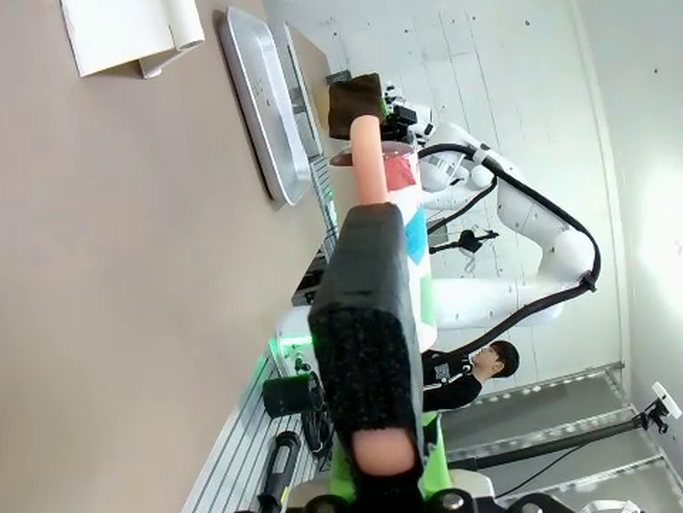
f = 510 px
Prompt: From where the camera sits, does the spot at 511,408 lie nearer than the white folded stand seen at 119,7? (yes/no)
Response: no

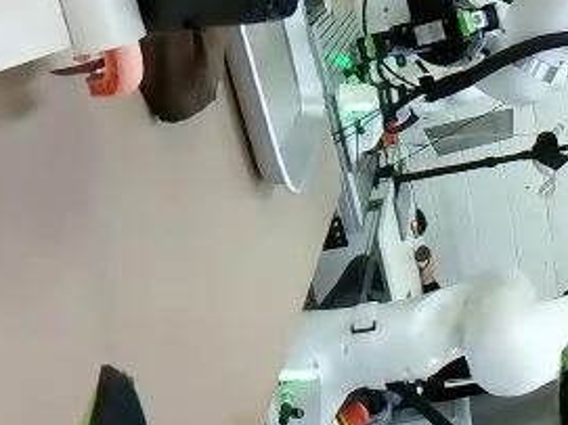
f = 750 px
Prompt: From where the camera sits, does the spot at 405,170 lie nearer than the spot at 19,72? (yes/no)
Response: no

